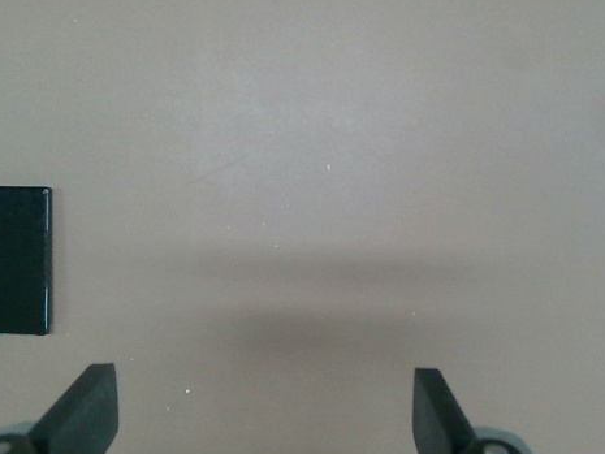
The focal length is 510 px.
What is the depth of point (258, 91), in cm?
52.6
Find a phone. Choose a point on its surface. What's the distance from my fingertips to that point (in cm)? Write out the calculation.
Where the fingertips would meet: pixel (270, 379), depth: about 16.4 cm
Phone: pixel (16, 213), depth: about 52.3 cm
Ahead = object depth - fingertip depth = 52.3 - 16.4 = 35.9 cm
Right of the fingertips: about -29.0 cm
Down from the fingertips: about -4.1 cm
Total distance = sqrt(ahead^2 + right^2 + down^2) = sqrt(35.9^2 + (-29.0)^2 + (-4.1)^2) = 46.3 cm
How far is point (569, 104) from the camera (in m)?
0.529
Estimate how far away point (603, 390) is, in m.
0.542
